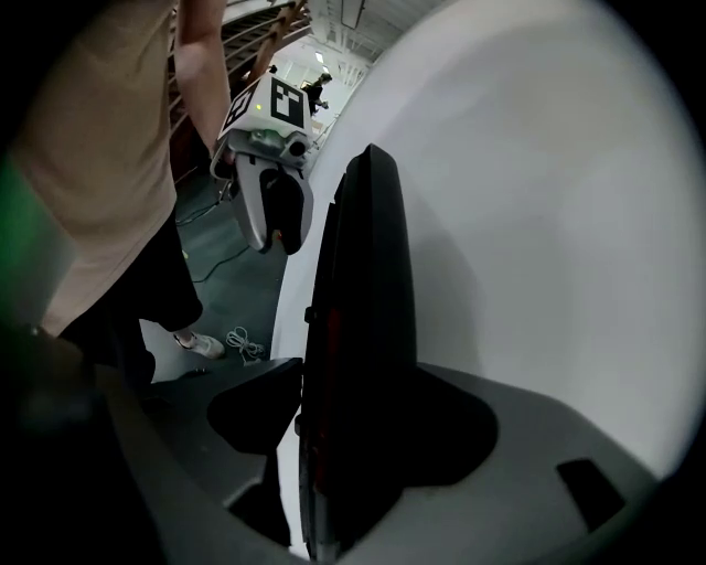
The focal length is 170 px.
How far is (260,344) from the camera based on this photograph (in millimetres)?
885

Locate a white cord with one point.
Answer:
[244,345]

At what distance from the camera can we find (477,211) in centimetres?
10.1

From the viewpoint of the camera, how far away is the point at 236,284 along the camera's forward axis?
1016 mm

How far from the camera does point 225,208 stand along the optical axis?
4.301ft

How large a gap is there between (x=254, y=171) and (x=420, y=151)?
0.641 feet

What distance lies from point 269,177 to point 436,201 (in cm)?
17.5

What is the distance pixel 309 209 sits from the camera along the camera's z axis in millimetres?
193

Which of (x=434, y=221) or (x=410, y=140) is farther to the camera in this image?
(x=410, y=140)

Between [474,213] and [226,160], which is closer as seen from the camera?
[474,213]

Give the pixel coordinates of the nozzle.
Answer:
(370, 332)

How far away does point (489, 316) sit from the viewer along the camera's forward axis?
0.266ft

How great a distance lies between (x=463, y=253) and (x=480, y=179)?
2.49 inches

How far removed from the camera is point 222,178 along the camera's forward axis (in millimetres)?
144

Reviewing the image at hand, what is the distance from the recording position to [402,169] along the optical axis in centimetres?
20.1

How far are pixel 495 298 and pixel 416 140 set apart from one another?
9.07 inches

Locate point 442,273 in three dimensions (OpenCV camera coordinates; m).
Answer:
(0.069, -0.006, 0.119)

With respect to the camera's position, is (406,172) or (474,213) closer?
(474,213)

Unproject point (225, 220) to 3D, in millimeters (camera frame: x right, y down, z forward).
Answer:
(-1142, -547, 1243)
